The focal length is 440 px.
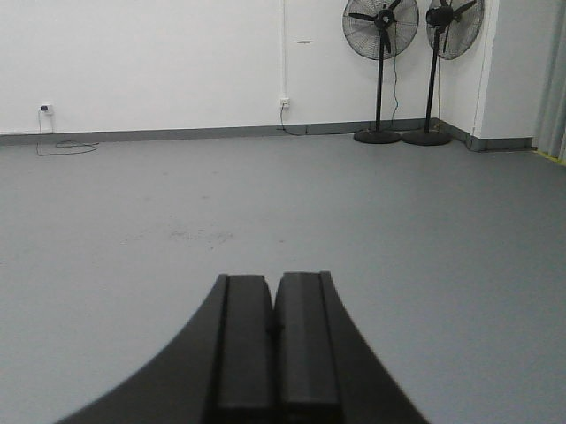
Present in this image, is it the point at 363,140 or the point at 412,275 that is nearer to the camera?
the point at 412,275

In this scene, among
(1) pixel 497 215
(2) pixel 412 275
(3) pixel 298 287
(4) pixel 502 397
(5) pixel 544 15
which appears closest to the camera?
(3) pixel 298 287

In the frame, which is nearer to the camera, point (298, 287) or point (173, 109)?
point (298, 287)

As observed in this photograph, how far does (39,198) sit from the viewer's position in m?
2.64

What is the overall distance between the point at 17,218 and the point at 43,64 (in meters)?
1.76

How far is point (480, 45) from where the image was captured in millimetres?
3178

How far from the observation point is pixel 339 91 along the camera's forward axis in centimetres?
377.7

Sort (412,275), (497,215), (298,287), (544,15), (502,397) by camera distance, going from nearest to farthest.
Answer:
1. (298,287)
2. (502,397)
3. (412,275)
4. (497,215)
5. (544,15)

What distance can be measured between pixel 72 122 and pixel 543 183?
11.682 ft

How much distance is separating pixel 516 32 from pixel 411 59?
32.87 inches

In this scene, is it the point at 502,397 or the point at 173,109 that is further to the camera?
the point at 173,109

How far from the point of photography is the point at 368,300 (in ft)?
5.23

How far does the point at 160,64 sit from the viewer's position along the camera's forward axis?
3.63 metres

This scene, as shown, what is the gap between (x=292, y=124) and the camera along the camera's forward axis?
3.87m

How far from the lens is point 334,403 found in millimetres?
85

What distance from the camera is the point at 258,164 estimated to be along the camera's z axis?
10.249ft

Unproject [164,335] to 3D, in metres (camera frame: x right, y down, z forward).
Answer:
(-0.355, 0.471, 1.449)

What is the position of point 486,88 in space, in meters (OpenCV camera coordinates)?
(1.526, -0.741, 3.148)

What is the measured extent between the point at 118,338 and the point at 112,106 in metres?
2.74

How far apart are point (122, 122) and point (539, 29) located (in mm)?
3254

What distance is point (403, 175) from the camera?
111.96 inches

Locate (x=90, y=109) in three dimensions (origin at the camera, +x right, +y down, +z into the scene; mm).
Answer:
(-1549, -703, 3745)

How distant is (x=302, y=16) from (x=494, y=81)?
1.54 meters
